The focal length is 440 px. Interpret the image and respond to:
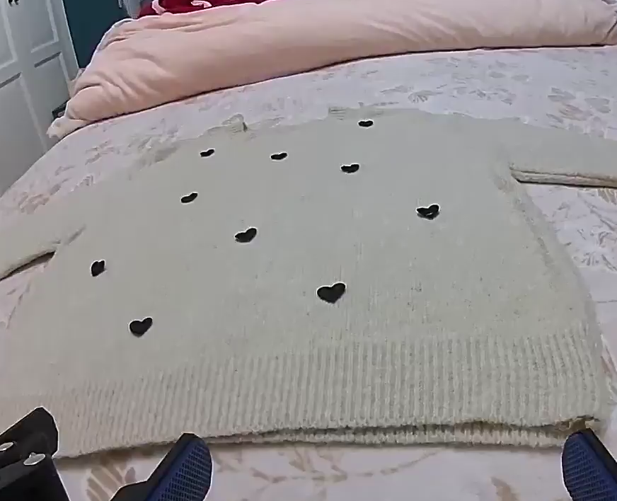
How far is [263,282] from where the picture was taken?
1.123 feet

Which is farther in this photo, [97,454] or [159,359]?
[159,359]

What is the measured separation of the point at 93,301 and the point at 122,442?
0.17 meters

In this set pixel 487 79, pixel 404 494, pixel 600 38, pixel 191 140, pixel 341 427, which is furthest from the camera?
pixel 600 38

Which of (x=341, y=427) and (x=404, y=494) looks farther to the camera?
(x=341, y=427)

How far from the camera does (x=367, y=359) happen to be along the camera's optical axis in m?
0.26

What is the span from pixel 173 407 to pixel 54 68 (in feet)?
7.30

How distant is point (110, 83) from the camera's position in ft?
3.35

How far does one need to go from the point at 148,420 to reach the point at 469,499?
201mm

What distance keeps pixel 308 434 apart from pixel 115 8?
2310mm

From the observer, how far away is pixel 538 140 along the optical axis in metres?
0.50

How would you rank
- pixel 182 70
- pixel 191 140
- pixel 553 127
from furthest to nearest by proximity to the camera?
pixel 182 70
pixel 191 140
pixel 553 127

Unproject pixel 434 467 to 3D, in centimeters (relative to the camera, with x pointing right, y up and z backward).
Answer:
(6.3, -11.2, -20.1)

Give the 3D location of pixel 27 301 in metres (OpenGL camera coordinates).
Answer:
(-0.313, -0.041, -0.410)

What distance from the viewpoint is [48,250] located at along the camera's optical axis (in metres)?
0.49

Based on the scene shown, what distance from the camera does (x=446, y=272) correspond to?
12.26 inches

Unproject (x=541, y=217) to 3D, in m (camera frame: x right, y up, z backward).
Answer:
(0.196, 0.033, -0.337)

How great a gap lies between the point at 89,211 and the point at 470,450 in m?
0.55

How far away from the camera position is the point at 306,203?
43.5 centimetres

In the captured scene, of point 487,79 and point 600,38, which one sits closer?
point 487,79

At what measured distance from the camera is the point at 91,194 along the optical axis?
617 mm

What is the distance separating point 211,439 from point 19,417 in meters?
0.18

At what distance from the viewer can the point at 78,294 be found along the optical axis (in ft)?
1.27
